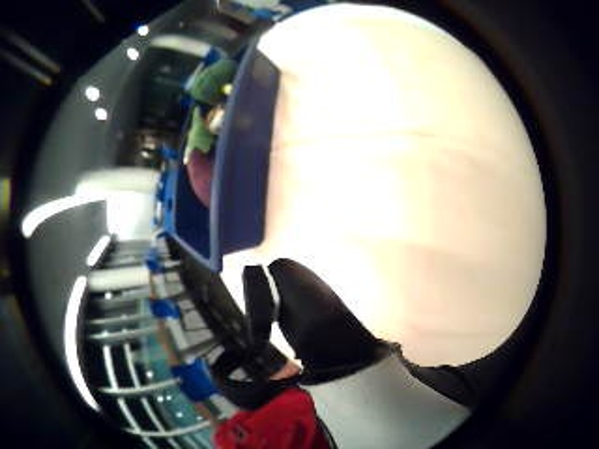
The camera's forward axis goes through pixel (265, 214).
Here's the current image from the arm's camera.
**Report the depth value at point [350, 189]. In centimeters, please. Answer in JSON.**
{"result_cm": 14.1}

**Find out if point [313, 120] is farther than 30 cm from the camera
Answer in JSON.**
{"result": false}

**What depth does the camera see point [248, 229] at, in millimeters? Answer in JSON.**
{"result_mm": 206}

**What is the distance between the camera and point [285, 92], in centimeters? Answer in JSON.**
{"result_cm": 19.4}

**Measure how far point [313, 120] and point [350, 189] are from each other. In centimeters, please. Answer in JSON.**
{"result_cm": 10.6}

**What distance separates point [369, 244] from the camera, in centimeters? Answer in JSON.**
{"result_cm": 12.7}

